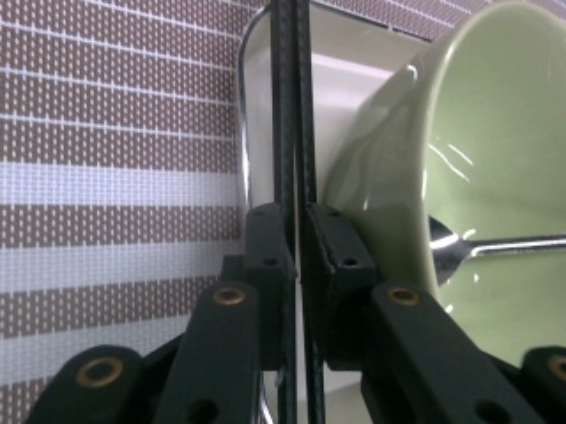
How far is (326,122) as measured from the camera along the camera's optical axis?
15.5 cm

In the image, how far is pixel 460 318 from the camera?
0.516ft

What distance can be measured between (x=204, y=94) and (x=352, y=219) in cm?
7.1

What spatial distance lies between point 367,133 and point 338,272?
45 mm

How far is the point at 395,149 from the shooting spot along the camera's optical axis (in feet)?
0.29

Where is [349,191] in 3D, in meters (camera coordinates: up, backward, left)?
(0.005, -0.090, -0.015)

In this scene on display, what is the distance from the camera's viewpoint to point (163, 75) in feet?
0.39

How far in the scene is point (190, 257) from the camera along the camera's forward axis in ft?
0.39

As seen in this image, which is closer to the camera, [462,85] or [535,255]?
[462,85]

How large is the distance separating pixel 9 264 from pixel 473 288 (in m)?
0.17

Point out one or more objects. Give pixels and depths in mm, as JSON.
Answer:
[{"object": "green bowl", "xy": [499, 133], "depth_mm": 158}]

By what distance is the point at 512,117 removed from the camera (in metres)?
0.15

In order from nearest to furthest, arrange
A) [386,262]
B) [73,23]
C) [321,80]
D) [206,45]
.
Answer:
[386,262], [73,23], [206,45], [321,80]

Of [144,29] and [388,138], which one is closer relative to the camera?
[388,138]

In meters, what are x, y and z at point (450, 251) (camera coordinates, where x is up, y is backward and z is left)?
(-0.014, -0.135, -0.056)

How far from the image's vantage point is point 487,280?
0.17m

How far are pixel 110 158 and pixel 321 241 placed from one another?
67 mm

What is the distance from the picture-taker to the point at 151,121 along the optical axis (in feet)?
0.38
